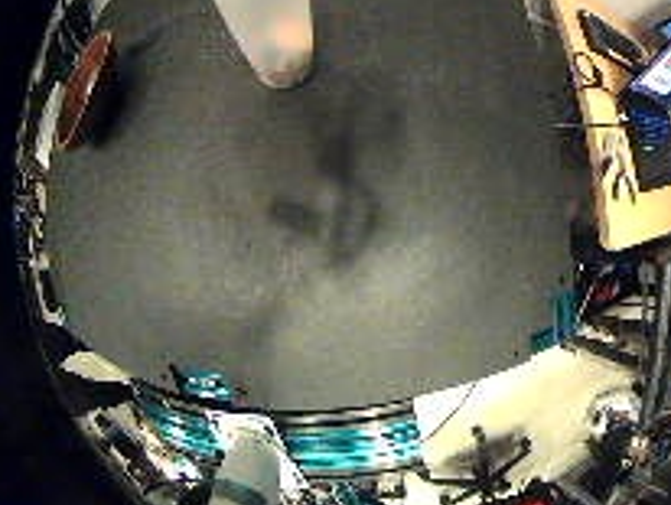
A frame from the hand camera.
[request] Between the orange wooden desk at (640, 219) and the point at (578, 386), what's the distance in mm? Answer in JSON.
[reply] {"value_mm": 1621}
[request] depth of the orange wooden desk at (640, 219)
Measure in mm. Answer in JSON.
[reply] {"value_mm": 242}
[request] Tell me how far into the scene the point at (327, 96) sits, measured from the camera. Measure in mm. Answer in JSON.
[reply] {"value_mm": 271}
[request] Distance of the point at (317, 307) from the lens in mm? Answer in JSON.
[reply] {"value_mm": 297}
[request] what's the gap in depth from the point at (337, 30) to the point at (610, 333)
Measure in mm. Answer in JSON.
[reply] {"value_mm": 444}
